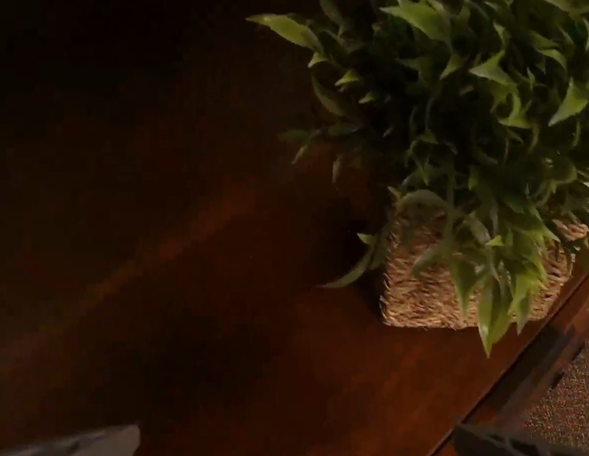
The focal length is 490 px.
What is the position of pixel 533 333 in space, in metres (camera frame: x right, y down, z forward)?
(0.178, 0.075, 0.344)

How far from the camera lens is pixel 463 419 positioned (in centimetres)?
29.9

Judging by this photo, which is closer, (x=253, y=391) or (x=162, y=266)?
(x=253, y=391)

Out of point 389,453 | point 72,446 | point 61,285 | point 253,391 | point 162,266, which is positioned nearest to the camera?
point 72,446

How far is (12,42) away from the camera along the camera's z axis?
27.2 centimetres

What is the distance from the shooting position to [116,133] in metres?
0.348

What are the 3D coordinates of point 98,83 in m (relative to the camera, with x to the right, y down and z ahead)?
(-0.129, -0.098, 0.322)

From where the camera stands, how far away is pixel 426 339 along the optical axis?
34.2 cm

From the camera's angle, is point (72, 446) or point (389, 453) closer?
point (72, 446)

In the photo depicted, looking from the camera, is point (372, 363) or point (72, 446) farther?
point (372, 363)

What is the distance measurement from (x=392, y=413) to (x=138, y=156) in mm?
262

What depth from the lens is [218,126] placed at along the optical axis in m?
0.410

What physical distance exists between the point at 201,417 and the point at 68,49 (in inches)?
9.85

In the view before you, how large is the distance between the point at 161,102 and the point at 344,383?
0.796 feet

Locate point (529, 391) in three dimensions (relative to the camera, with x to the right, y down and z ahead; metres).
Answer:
(0.171, 0.115, 0.328)

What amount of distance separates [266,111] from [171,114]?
9.6 cm

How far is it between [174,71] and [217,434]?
0.258 meters

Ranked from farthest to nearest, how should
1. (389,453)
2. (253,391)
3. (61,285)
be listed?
(61,285) → (253,391) → (389,453)

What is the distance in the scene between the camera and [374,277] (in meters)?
0.383

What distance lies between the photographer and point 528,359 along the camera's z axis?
1.093ft

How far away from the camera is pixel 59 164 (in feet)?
1.074

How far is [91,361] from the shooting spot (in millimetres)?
345

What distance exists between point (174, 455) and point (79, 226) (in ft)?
0.601
